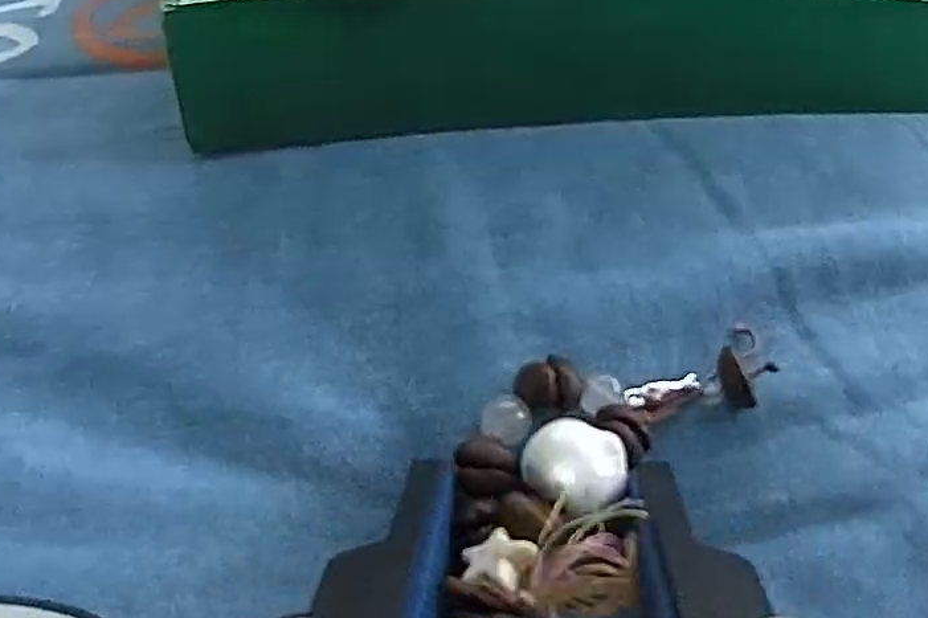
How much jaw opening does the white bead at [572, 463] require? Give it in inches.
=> 0.6 in
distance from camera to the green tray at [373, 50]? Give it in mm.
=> 152 mm
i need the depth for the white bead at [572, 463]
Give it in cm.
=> 11.0 cm
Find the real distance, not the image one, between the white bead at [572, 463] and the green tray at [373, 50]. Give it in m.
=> 0.089 m
